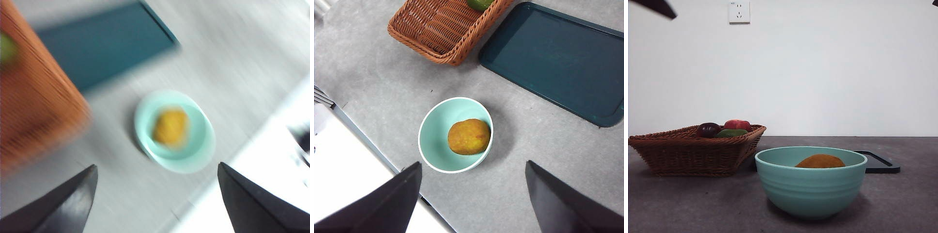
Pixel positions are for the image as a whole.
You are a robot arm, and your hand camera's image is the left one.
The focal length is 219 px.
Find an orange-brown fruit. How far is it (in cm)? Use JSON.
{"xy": [170, 127], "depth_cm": 33.5}
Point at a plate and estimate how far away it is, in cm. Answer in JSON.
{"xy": [106, 48], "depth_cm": 40.8}
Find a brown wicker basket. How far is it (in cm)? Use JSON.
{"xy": [34, 97], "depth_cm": 32.3}
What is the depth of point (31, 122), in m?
0.309
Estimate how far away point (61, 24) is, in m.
0.396
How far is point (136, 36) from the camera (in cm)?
44.3
